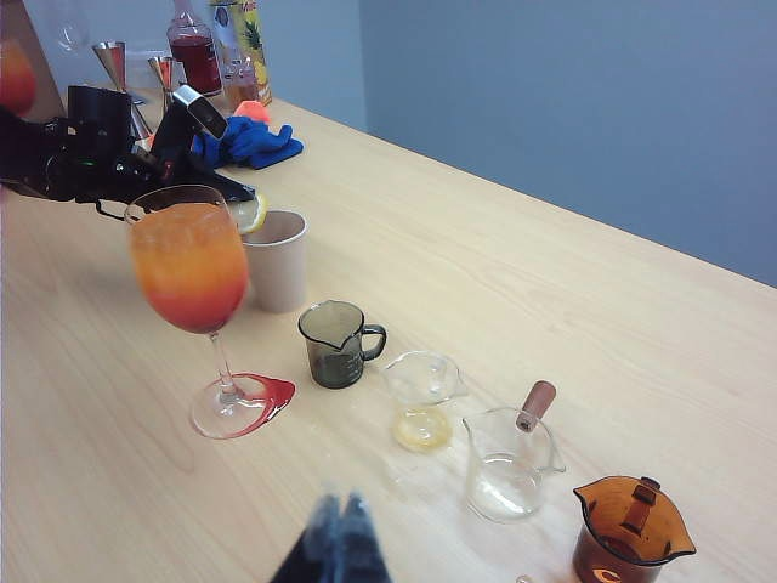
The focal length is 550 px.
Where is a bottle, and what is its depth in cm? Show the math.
Location: (190, 37)
Endpoints: (171, 53), (213, 43)
Span in the image = sqrt((213 - 171)^2 + (53 - 43)^2) = 43 px
True span: about 9.0 cm
Distance from the camera = focal length * true span / span in the image = 550 * 9.0 / 43 = 115.1 cm
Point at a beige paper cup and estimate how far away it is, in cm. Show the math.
Location: (273, 248)
Endpoints: (274, 210), (274, 311)
Span in the image = 311 - 210 = 101 px
True span: about 10.9 cm
Distance from the camera = focal length * true span / span in the image = 550 * 10.9 / 101 = 59.4 cm
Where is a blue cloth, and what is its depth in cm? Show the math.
Location: (247, 145)
Endpoints: (247, 118), (247, 165)
Span in the image = 165 - 118 = 47 px
True span: about 7.6 cm
Distance from the camera = focal length * true span / span in the image = 550 * 7.6 / 47 = 88.9 cm
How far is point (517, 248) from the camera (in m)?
0.70
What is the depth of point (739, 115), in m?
1.38
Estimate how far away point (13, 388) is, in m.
0.52
